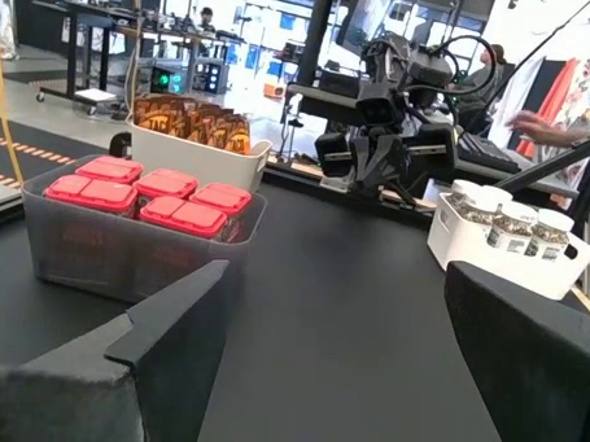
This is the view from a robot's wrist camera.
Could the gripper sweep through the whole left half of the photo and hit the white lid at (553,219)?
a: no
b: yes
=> a
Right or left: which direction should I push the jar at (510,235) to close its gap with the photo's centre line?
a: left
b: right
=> a
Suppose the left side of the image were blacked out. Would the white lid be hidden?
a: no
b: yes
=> a
